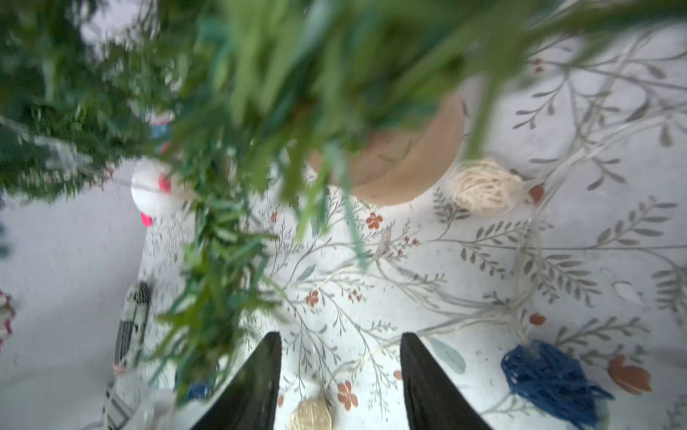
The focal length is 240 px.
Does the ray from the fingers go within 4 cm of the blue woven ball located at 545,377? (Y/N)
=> N
